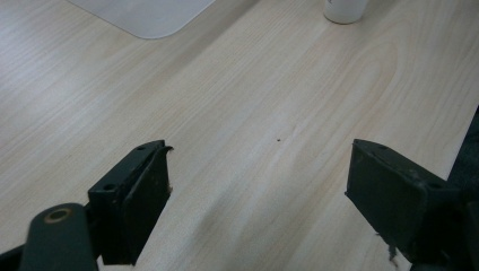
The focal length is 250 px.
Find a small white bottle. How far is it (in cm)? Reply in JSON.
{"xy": [343, 10], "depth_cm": 19.0}
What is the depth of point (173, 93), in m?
0.174
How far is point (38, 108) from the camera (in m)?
0.178
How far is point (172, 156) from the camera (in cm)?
15.0
